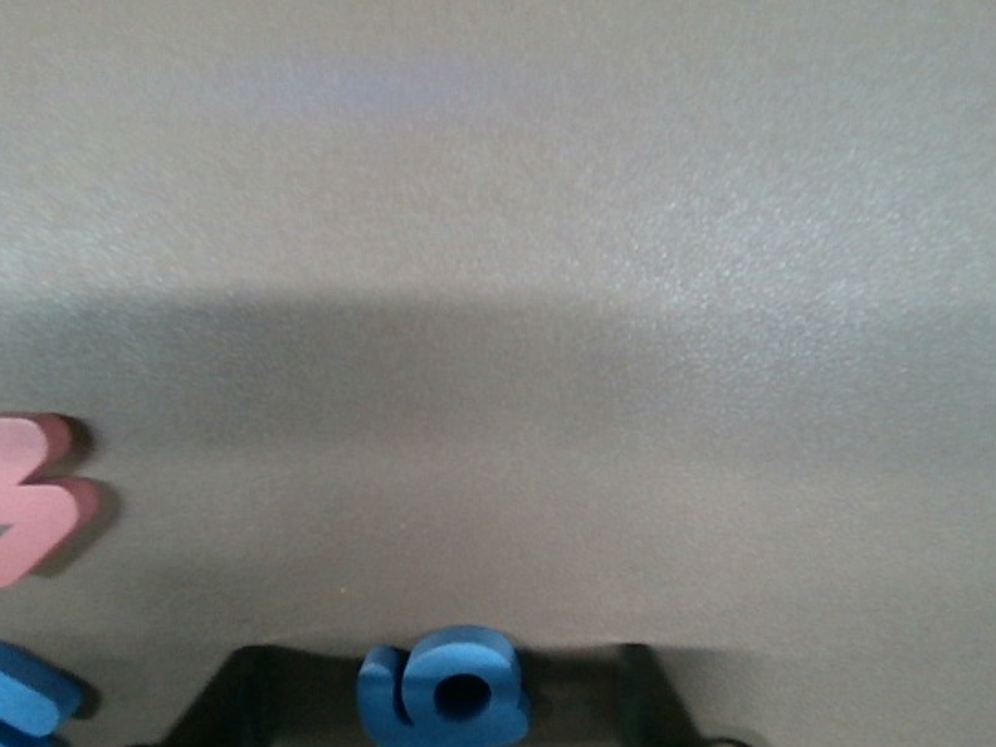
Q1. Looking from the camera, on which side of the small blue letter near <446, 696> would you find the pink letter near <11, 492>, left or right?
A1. left

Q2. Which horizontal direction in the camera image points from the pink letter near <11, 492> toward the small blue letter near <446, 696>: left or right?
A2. right

